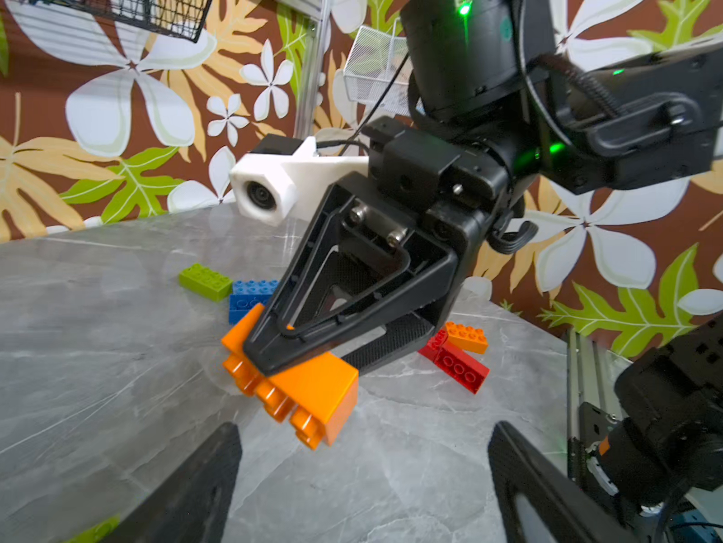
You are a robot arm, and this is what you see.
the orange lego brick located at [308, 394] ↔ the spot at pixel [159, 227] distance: 52.7 cm
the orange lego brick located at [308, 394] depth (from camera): 13.0 cm
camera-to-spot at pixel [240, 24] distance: 56.6 cm
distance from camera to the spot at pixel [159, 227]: 52.8 cm
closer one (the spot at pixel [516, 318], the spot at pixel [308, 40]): the spot at pixel [516, 318]
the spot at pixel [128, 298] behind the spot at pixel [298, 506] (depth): 13.0 cm
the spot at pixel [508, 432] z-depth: 8.7 cm
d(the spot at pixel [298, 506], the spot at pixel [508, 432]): 23.4 cm
